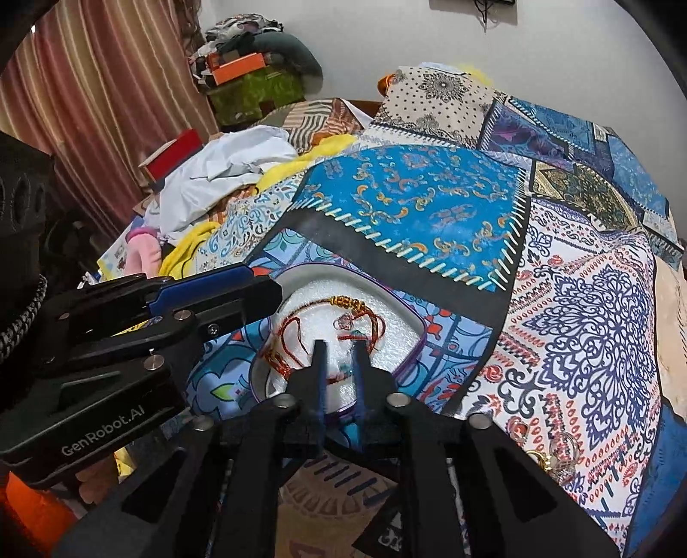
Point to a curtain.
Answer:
(98, 85)

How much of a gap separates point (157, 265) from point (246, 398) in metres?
0.487

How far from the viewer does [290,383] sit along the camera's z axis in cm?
9.0

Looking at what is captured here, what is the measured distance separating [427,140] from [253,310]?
464mm

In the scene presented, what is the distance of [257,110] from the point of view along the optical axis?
1.170 meters

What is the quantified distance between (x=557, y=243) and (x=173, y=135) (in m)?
1.863

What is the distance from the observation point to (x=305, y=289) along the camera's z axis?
0.170 meters

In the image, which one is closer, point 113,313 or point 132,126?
point 113,313

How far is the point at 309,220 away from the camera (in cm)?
22.6

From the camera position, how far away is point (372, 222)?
0.225 metres

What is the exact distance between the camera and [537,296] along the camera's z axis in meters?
0.155

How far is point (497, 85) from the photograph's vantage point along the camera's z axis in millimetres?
826

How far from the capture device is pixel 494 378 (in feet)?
0.367

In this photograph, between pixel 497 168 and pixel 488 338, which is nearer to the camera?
pixel 488 338

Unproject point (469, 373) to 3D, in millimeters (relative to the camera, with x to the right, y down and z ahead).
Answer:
(76, 50, 130)

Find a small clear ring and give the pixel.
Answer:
[344, 322]

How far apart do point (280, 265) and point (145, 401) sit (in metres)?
0.165

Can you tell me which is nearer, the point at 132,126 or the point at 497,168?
the point at 497,168

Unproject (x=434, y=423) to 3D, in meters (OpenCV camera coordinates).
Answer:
(0.029, 0.040, 0.066)
